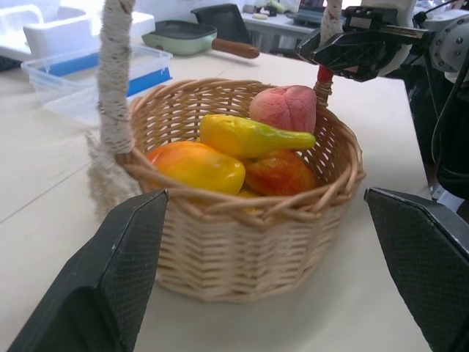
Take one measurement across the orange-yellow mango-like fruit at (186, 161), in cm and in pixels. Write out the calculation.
Real span ≈ 7.6 cm
Edges: (152, 150), (243, 181)
Apparent span = √((243 - 152)² + (181 - 150)²) = 96 px
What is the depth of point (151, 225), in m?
0.084
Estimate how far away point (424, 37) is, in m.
0.237
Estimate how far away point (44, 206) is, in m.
0.285
